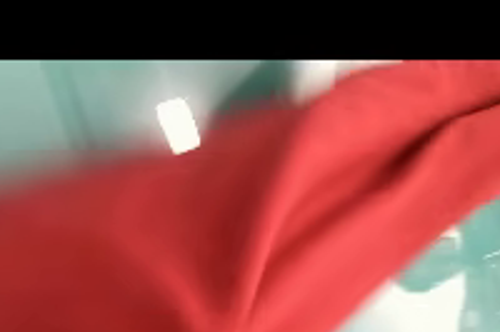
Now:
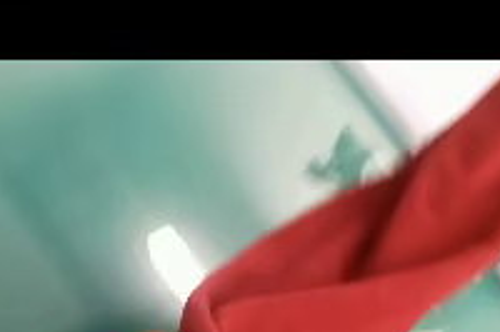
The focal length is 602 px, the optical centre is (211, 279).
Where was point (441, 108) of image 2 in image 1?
out of view
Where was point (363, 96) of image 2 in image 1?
out of view
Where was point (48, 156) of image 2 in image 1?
out of view
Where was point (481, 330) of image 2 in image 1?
out of view
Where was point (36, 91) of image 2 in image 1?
out of view
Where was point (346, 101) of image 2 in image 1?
out of view
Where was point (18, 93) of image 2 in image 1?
out of view
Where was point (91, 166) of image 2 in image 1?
out of view
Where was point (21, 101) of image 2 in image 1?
out of view
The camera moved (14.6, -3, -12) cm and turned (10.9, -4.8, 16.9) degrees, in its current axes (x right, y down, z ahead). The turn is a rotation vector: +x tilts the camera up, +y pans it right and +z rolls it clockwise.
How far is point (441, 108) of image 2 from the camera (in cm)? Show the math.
In image 1: out of view, so can't triangulate
Estimated depth ≈ 106.2 cm
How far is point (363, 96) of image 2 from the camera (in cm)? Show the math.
In image 1: out of view, so can't triangulate
Estimated depth ≈ 96.6 cm
